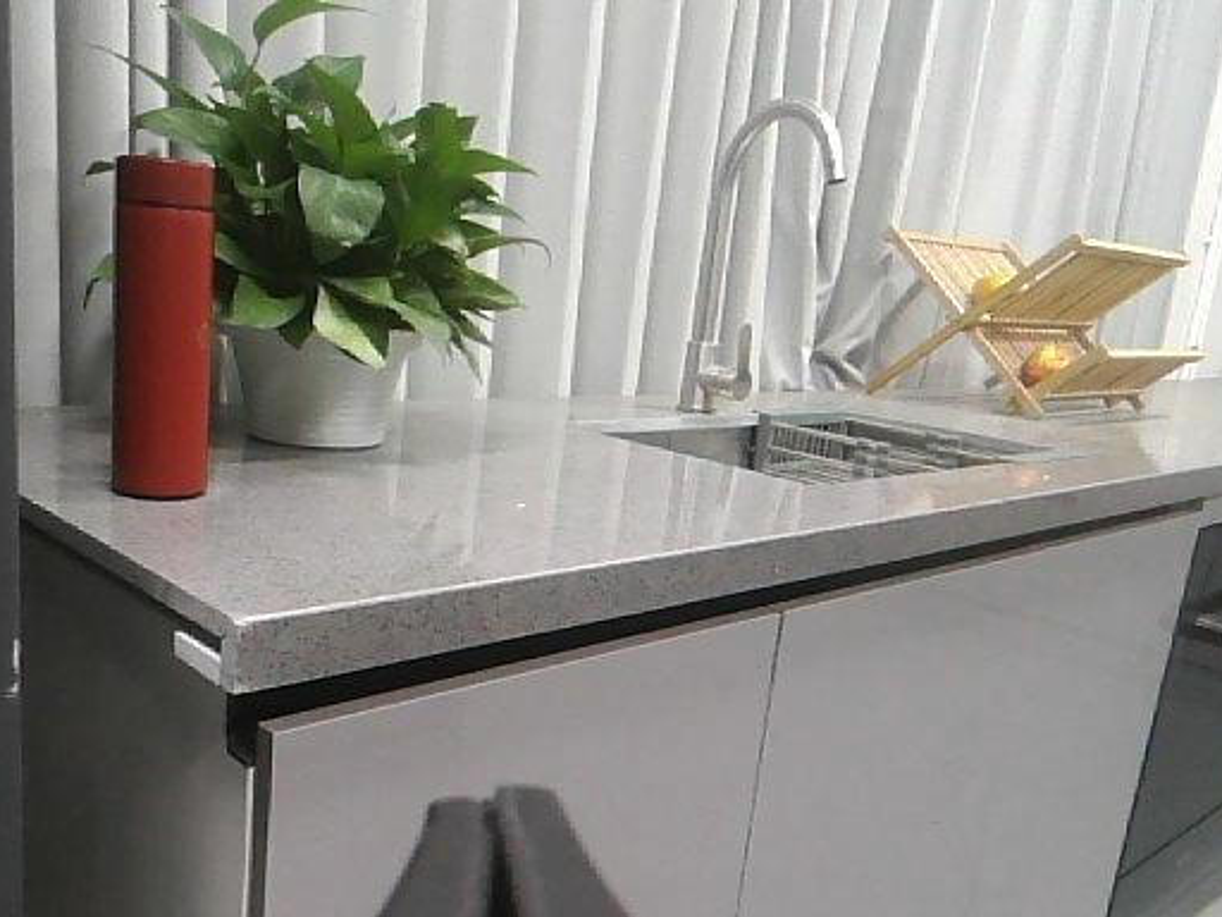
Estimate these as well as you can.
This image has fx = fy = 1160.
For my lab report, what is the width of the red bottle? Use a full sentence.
The red bottle is roughly 6 cm across.
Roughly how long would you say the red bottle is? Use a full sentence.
The physical length of the red bottle comes to roughly 23 cm.
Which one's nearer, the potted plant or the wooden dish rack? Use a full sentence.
From the camera's viewpoint, the closer of the potted plant and the wooden dish rack is the potted plant.
